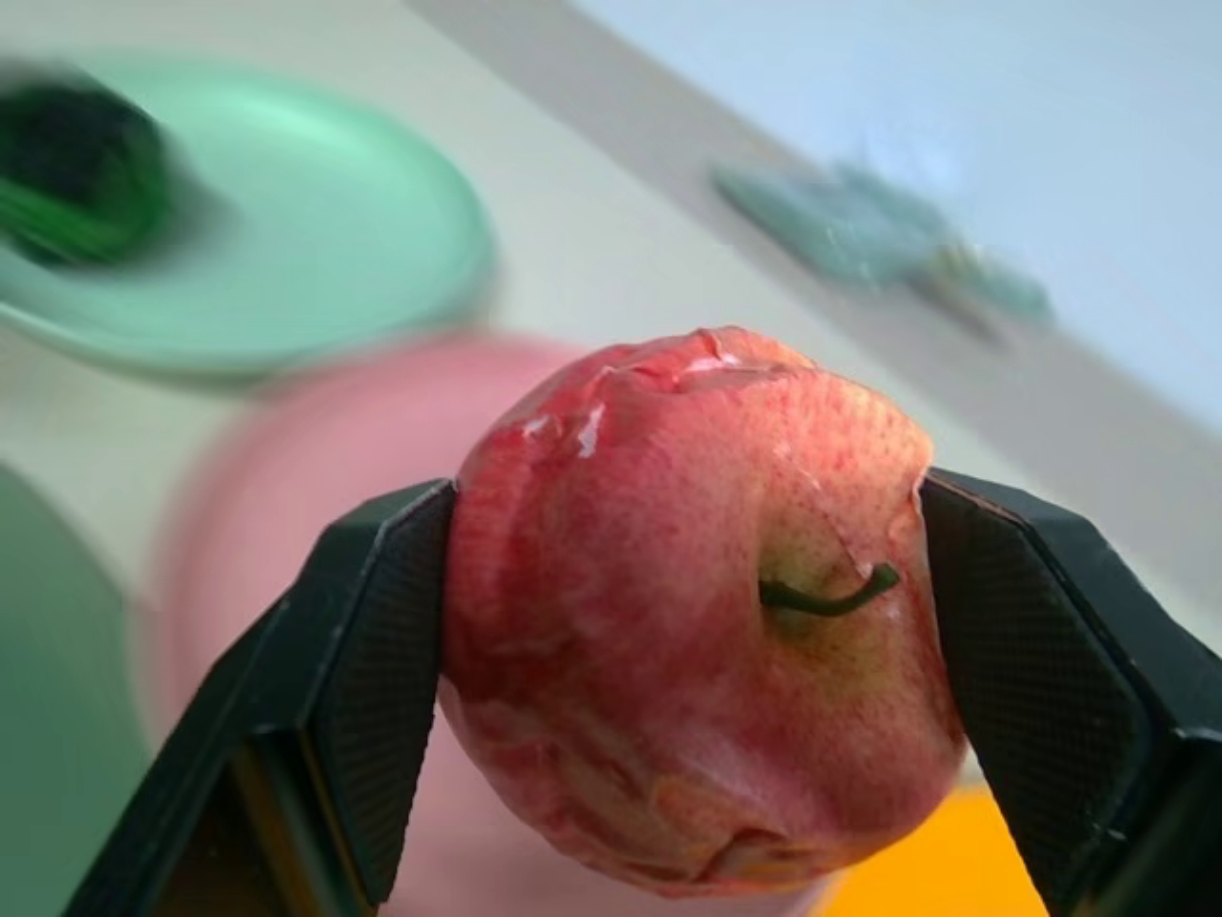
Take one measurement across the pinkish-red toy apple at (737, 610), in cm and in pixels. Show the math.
Real span ≈ 5.9 cm
Edge pixels: (444, 644), (930, 588)
Span in the image = √((930 − 444)² + (644 − 588)²) = 489 px
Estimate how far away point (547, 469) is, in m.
0.09
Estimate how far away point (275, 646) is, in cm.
6.4
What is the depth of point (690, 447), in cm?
8.5
